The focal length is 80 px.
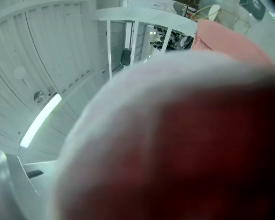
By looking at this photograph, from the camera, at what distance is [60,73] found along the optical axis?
117.5cm

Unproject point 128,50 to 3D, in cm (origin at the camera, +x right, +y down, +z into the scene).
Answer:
(-11.9, -93.2, 110.4)

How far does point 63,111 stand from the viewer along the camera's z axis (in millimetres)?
1587

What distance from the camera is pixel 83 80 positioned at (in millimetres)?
1830

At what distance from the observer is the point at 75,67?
1495 mm

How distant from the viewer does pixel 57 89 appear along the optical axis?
125.0 cm

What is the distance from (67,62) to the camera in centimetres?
124.4

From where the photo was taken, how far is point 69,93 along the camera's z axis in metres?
1.519

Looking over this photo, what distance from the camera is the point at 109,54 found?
3.835ft

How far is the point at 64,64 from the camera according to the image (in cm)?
118.4
